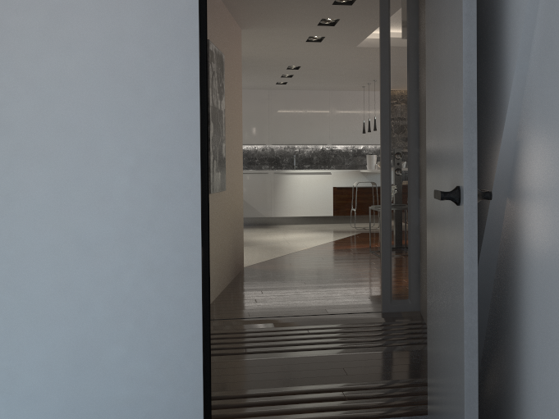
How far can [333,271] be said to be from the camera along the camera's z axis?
727 centimetres

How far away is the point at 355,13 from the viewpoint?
264 inches

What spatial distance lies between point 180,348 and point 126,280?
0.34 m

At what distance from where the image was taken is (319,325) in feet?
15.9

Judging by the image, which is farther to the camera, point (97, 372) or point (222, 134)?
point (222, 134)

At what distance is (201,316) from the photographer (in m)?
2.88

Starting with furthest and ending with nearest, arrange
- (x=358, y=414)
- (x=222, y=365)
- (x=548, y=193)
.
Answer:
(x=222, y=365)
(x=358, y=414)
(x=548, y=193)

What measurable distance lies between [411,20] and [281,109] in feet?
27.7

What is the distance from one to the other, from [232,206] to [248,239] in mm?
3887

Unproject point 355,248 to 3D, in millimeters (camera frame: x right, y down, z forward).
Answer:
(982, 500, 9349)

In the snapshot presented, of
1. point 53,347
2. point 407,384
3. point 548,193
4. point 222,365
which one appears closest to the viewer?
point 548,193

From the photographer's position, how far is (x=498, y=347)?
2.43 meters

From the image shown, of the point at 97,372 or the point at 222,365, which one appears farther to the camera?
the point at 222,365

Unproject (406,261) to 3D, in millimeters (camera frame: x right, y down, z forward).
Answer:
(925, 377, 5202)

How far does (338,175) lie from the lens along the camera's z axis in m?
13.3

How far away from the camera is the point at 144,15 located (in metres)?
2.79

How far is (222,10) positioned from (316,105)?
734 cm

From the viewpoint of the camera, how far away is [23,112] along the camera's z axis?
109 inches

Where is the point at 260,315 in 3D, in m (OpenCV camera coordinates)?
(-0.13, 0.75, 5.22)

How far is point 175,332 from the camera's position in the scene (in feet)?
9.43

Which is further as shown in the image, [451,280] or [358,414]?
[358,414]

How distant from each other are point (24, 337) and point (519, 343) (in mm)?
1803

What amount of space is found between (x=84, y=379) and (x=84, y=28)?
1324 mm
